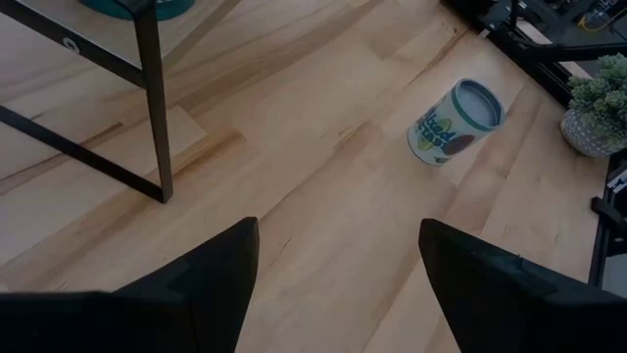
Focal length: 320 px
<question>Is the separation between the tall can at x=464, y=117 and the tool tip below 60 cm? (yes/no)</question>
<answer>yes</answer>
